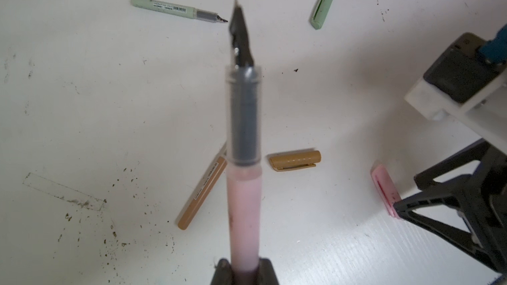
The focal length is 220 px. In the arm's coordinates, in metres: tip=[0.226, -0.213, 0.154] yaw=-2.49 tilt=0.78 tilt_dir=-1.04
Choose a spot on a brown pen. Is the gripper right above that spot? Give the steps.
Brown pen: at (203, 194)
Spot straight below the gripper: (245, 270)
Error right in the image ≈ -0.028 m
Error up in the image ≈ 0.043 m
Image right, in the arm's axes = (cos(yaw), sin(yaw)) = (cos(-2.49), sin(-2.49)) = (-0.795, -0.606)
Image up, in the arm's axes = (-sin(yaw), cos(yaw)) = (0.606, -0.795)
Move = error right · image right + error up · image up = -0.028 · (-0.795, -0.606) + 0.043 · (0.606, -0.795) = (0.048, -0.017) m
Goal = tip + move = (0.226, -0.213) + (0.048, -0.017) = (0.274, -0.230) m
Distance to move = √(0.048² + (-0.017)²) = 0.051 m
Lined up (within 0.02 m)? 0.051 ≥ 0.02, so no
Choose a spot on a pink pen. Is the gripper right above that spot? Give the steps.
Pink pen: at (243, 208)
Spot straight below the gripper: (245, 270)
Error right in the image ≈ -0.004 m
Error up in the image ≈ 0.023 m
Image right, in the arm's axes = (cos(yaw), sin(yaw)) = (cos(-2.49), sin(-2.49)) = (-0.795, -0.606)
Image up, in the arm's axes = (-sin(yaw), cos(yaw)) = (0.606, -0.795)
Move = error right · image right + error up · image up = -0.004 · (-0.795, -0.606) + 0.023 · (0.606, -0.795) = (0.017, -0.016) m
Goal = tip + move = (0.226, -0.213) + (0.017, -0.016) = (0.243, -0.229) m
Distance to move = √(0.017² + (-0.016)²) = 0.023 m
Lined up (within 0.02 m)? 0.023 ≥ 0.02, so no
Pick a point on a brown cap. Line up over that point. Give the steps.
Brown cap: at (294, 160)
Spot straight below the gripper: (245, 270)
Error right in the image ≈ 0.070 m
Error up in the image ≈ 0.076 m
Image right, in the arm's axes = (cos(yaw), sin(yaw)) = (cos(-2.49), sin(-2.49)) = (-0.795, -0.606)
Image up, in the arm's axes = (-sin(yaw), cos(yaw)) = (0.606, -0.795)
Move = error right · image right + error up · image up = 0.070 · (-0.795, -0.606) + 0.076 · (0.606, -0.795) = (-0.010, -0.103) m
Goal = tip + move = (0.226, -0.213) + (-0.010, -0.103) = (0.216, -0.316) m
Distance to move = √((-0.010)² + (-0.103)²) = 0.103 m
Lined up before the move (within 0.02 m)? 0.103 ≥ 0.02, so no
